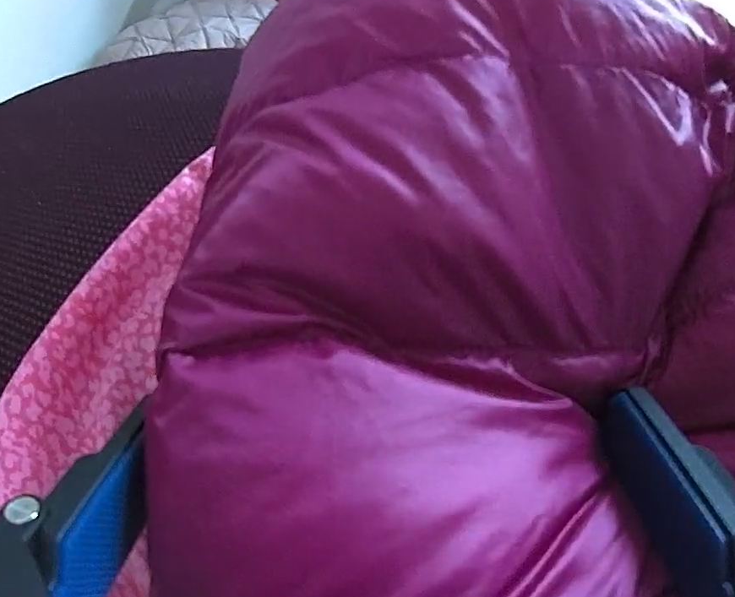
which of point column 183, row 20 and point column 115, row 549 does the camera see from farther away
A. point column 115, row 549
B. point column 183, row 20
B. point column 183, row 20
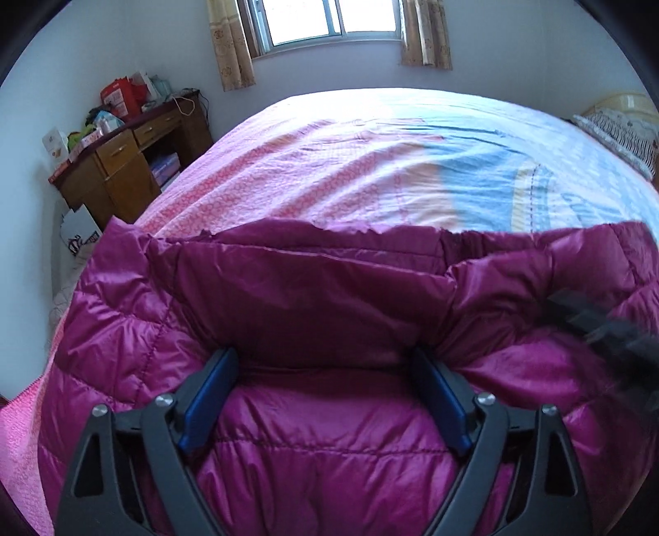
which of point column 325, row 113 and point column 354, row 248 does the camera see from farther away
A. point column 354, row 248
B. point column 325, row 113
B. point column 325, row 113
